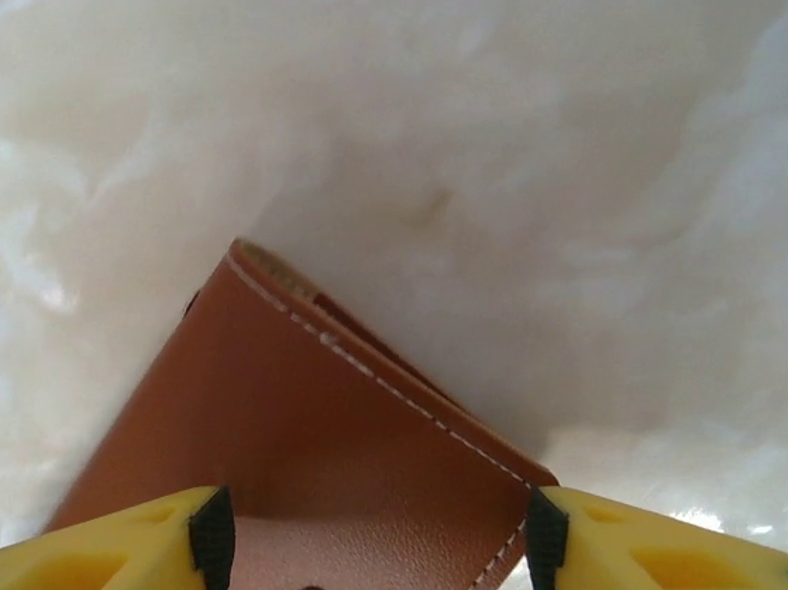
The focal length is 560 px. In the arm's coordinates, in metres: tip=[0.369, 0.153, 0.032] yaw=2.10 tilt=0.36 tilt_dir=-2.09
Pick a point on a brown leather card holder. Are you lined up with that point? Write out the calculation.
Brown leather card holder: pixel (334, 411)
Going straight down, the gripper lands at: (388, 491)
Error right in the picture ≈ -0.010 m
Error up in the picture ≈ 0.015 m
Picture right, in the arm's axes = (cos(yaw), sin(yaw)) = (cos(2.10), sin(2.10)) = (-0.505, 0.863)
Picture up, in the arm's axes = (-sin(yaw), cos(yaw)) = (-0.863, -0.505)
Move = error right × picture right + error up × picture up = -0.010 × (-0.505, 0.863) + 0.015 × (-0.863, -0.505) = (-0.008, -0.016) m
Target = tip + move = (0.369, 0.153) + (-0.008, -0.016) = (0.361, 0.137) m
Distance to move = √((-0.008)² + (-0.016)²) = 0.018 m
Lined up (within 0.02 m)? 0.018 < 0.02, so yes
